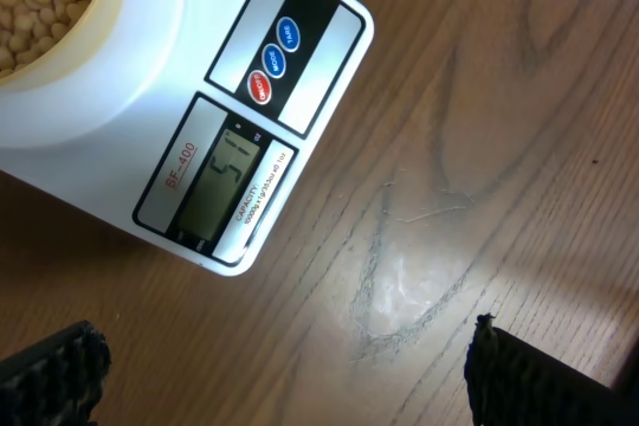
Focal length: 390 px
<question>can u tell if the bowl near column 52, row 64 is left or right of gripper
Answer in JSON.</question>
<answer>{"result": "left"}</answer>
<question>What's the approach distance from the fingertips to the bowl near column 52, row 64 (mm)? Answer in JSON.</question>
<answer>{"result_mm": 63}</answer>
